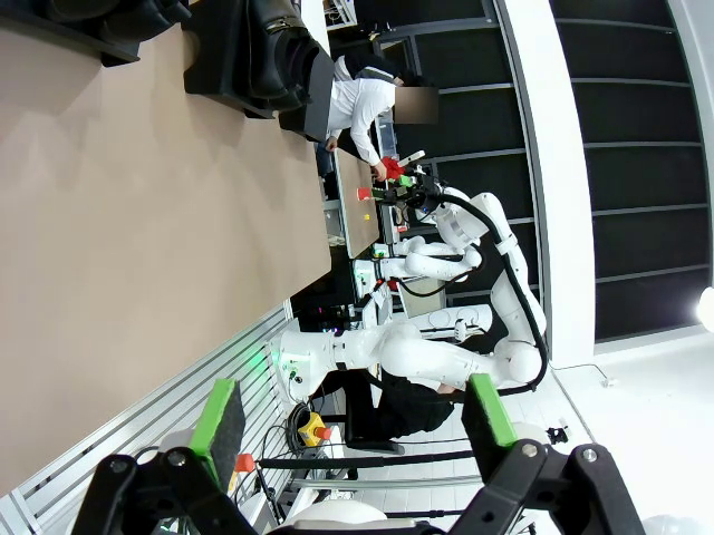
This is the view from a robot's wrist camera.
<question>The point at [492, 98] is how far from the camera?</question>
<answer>Roughly 390.9 centimeters.</answer>
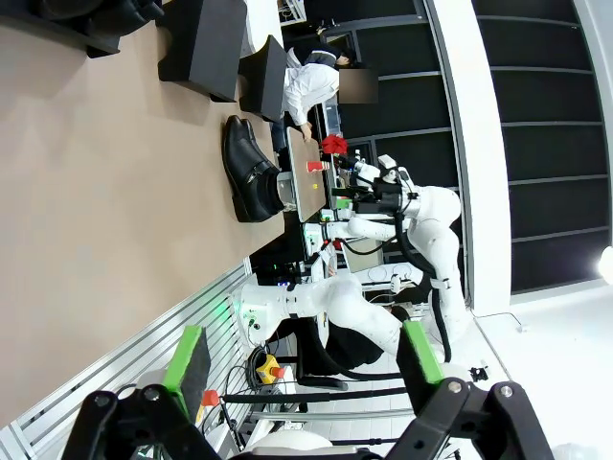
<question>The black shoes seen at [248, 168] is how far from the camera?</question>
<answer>Roughly 81.0 centimeters.</answer>
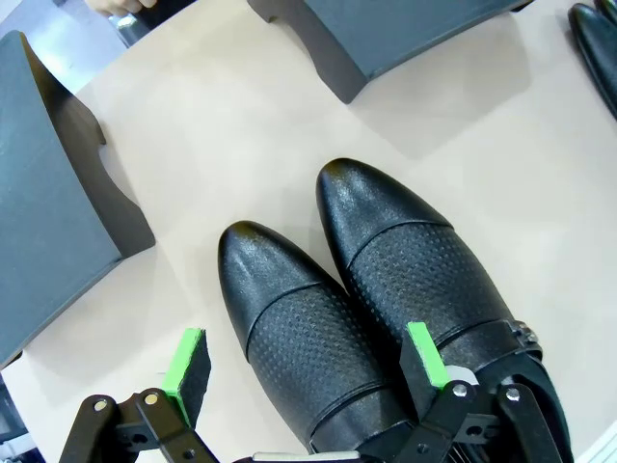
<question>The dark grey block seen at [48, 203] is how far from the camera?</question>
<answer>Roughly 20.3 centimeters.</answer>
